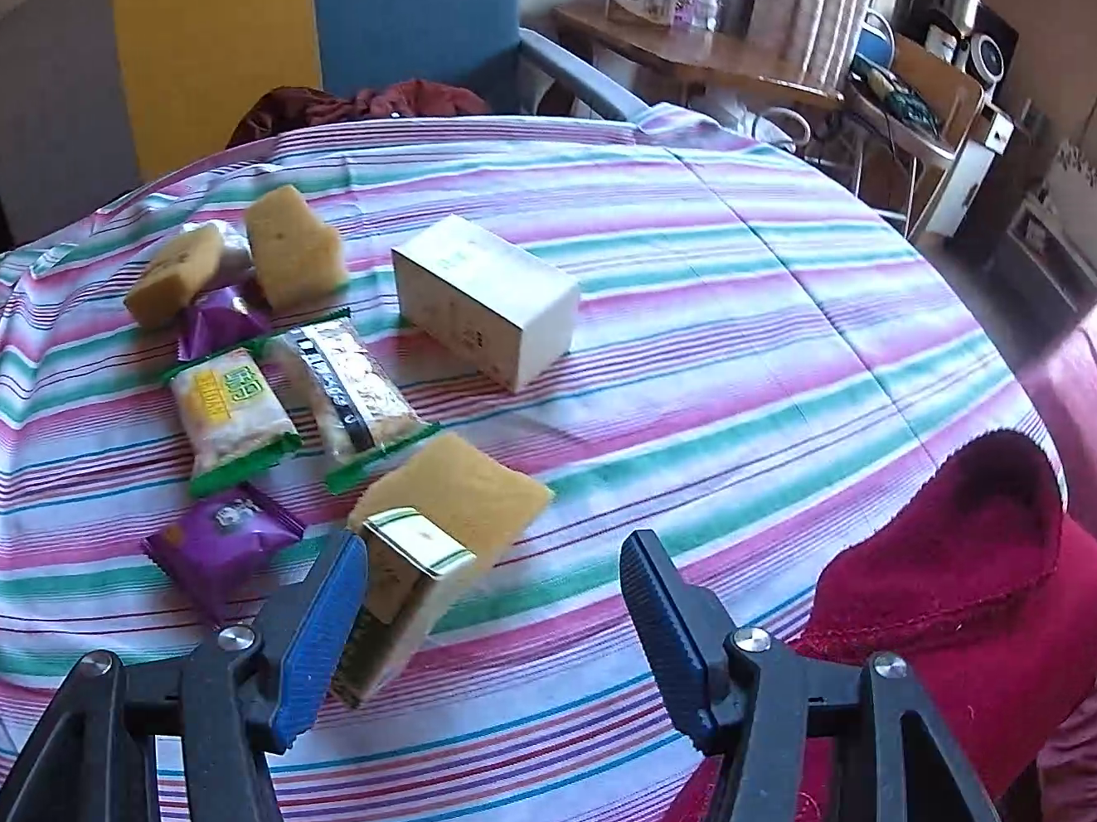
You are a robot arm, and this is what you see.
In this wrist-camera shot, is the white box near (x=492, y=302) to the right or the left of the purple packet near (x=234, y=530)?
Right.
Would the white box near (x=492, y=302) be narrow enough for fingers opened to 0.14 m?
Yes.
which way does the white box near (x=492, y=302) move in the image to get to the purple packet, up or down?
Down.
